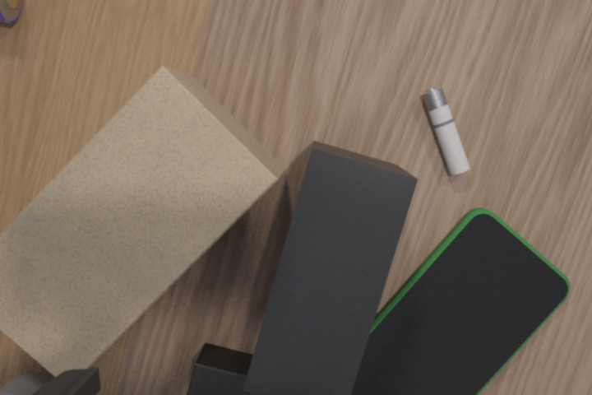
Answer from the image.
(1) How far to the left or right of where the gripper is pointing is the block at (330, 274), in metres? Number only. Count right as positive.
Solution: -0.013
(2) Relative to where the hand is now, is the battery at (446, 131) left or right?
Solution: right
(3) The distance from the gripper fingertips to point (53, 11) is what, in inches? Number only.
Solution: 9.8
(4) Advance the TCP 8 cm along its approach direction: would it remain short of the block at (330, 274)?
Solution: yes
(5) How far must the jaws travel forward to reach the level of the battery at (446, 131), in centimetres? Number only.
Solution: 17.5
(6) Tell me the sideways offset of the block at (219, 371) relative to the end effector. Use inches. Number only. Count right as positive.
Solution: -2.7
